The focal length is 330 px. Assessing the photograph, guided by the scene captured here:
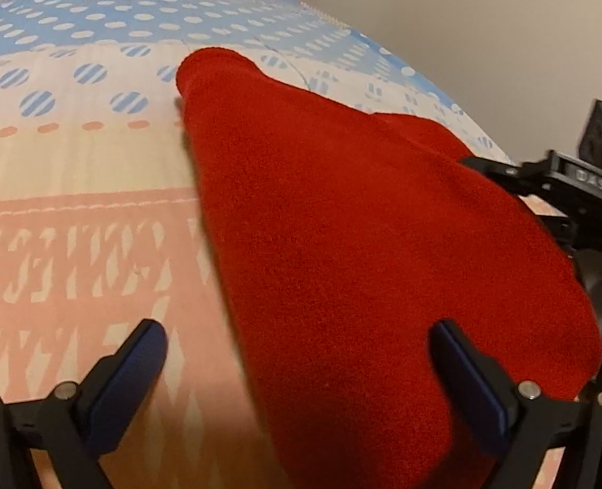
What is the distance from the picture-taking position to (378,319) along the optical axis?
96 mm

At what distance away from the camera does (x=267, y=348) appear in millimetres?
96

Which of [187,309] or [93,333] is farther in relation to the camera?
[187,309]

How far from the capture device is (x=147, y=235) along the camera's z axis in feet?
0.429

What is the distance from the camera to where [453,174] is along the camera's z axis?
0.152 meters

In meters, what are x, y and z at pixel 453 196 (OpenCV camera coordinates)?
(0.074, -0.022, 0.143)

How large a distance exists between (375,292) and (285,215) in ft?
0.131

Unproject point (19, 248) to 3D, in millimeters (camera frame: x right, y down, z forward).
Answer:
(-121, 3, 99)

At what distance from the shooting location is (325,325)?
0.093 metres

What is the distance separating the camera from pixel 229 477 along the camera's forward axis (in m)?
0.083

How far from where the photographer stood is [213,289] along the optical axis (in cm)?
12.7

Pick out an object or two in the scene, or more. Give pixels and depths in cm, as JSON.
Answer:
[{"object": "garment", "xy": [373, 240], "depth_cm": 11.3}]

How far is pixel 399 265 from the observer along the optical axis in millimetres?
111

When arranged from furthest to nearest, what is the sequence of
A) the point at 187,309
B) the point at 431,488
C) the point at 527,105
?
the point at 527,105 → the point at 187,309 → the point at 431,488

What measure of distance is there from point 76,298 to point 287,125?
0.116 meters

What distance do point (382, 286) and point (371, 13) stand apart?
2023 millimetres

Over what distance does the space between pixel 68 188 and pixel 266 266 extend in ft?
0.364

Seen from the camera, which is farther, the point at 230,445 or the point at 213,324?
the point at 213,324
